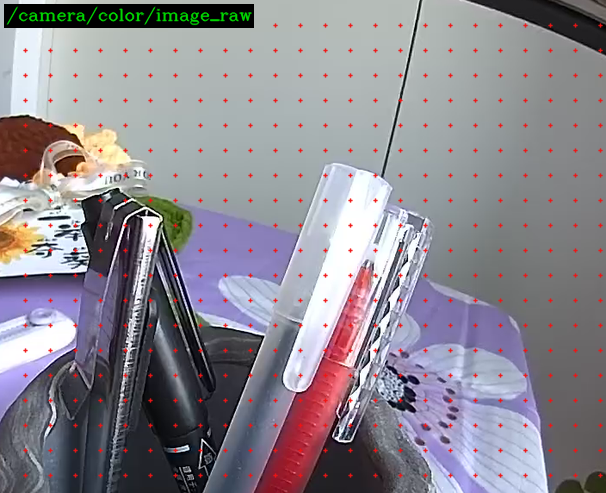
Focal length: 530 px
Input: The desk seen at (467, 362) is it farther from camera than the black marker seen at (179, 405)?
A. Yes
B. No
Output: A
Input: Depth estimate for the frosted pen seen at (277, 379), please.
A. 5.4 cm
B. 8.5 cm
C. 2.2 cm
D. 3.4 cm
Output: B
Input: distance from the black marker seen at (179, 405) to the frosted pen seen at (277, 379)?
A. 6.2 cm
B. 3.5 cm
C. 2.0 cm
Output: C
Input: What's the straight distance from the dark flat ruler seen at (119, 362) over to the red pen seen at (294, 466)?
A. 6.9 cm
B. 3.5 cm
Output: B
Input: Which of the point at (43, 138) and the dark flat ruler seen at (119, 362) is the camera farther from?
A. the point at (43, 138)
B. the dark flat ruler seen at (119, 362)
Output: A
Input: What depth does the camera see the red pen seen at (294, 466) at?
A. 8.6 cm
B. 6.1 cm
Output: A
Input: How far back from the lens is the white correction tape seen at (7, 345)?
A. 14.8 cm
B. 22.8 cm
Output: B
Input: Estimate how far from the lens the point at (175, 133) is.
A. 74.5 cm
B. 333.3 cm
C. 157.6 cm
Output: A
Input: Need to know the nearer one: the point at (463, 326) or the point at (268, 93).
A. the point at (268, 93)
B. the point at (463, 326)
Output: B
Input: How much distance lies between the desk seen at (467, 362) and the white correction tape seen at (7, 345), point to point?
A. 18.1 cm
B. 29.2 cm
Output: B
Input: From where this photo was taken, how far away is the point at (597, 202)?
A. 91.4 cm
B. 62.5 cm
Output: B
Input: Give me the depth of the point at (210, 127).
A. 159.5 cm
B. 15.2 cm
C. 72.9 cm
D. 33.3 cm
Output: C
